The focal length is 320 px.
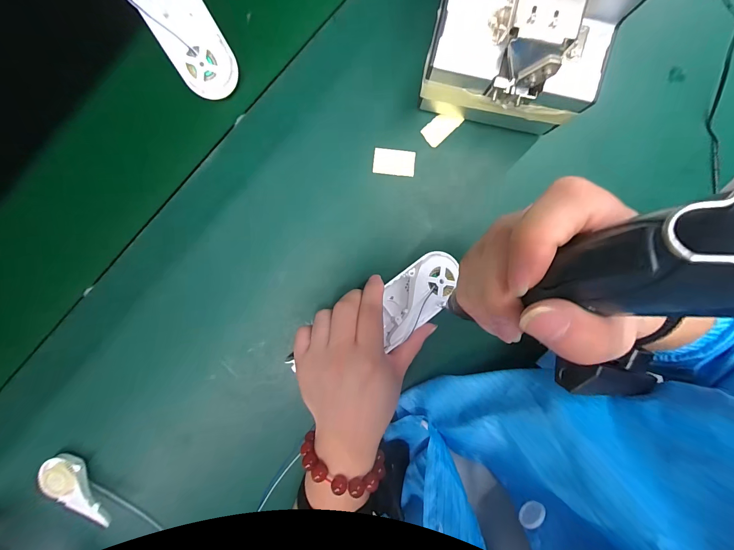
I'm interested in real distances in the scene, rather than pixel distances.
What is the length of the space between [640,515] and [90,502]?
50.0cm

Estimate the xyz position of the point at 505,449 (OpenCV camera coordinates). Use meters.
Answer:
(0.110, 0.138, 0.255)

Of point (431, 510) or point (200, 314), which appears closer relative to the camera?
point (431, 510)

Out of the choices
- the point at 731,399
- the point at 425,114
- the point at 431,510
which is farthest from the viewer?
the point at 425,114

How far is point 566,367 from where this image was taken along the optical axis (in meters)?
0.237

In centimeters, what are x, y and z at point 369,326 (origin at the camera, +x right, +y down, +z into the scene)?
(0.2, 4.3, 26.9)

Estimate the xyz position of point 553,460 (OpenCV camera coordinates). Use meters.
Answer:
(0.123, 0.122, 0.212)

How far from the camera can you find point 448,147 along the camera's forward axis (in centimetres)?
31.8

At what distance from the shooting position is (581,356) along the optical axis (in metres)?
0.127

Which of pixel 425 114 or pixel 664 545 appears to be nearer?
pixel 664 545

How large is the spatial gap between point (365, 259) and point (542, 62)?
0.705 feet

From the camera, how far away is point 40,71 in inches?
12.85

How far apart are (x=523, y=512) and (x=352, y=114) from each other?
364mm

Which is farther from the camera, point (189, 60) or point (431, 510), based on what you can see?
point (189, 60)

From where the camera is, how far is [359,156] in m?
0.322

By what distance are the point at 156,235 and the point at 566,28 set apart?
0.389 meters

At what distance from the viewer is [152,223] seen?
33.3 centimetres

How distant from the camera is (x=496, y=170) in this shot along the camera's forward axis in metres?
0.319

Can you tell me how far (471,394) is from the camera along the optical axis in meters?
0.301

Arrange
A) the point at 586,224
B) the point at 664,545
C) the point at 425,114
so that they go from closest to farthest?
the point at 586,224, the point at 664,545, the point at 425,114

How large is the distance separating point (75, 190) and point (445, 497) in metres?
0.376

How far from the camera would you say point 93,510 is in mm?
353

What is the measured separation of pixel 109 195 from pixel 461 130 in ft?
1.154
